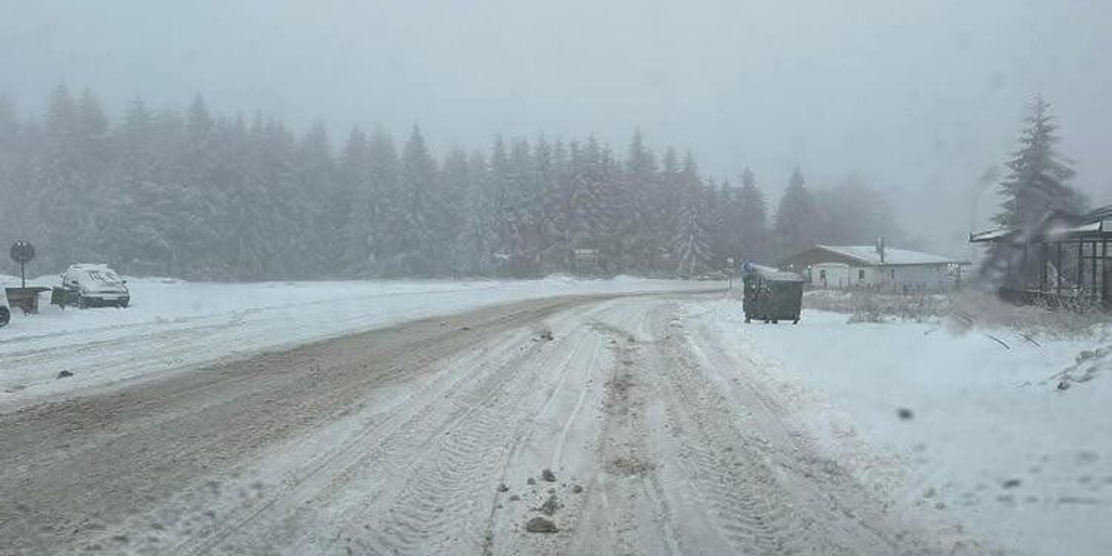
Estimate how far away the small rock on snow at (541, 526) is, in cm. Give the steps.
Edge pixels: (525, 526), (557, 527)
True span ≈ 20.3 cm
Span in pixels = √((557 - 525)² + (527 - 526)²) = 32 px
Focal length ≈ 810 px
Depth = focal length · true span / span in pixels = 810 · 20.3 / 32 = 513.8 cm
